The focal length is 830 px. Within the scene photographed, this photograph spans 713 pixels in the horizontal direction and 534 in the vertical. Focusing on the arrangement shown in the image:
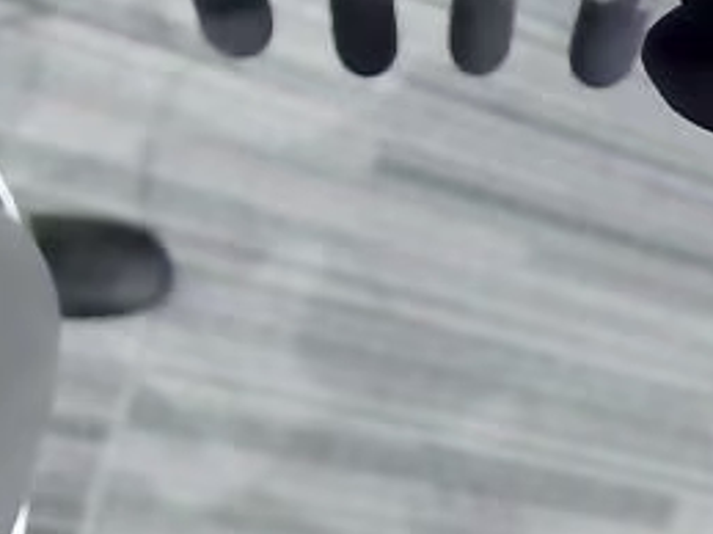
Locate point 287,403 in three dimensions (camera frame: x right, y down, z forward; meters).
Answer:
(-0.049, 0.101, 0.640)

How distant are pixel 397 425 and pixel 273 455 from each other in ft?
0.320

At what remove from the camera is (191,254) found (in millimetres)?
623

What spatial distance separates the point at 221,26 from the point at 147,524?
53.4 cm

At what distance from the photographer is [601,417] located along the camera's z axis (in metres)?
0.700

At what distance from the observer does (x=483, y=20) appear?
0.543 feet

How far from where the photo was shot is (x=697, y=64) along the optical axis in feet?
0.205

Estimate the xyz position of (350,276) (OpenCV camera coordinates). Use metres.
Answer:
(-0.002, 0.006, 0.651)

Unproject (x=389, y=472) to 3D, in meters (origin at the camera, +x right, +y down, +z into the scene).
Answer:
(0.028, 0.158, 0.658)

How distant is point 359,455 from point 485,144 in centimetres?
26.8

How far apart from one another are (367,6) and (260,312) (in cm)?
48.5

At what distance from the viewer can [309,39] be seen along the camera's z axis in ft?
2.105

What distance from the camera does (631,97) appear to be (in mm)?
710

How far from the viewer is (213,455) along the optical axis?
2.057 ft

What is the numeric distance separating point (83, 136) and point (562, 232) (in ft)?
1.251

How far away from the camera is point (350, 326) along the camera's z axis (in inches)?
25.65

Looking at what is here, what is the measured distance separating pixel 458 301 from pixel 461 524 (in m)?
0.177

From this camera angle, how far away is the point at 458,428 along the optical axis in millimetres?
672
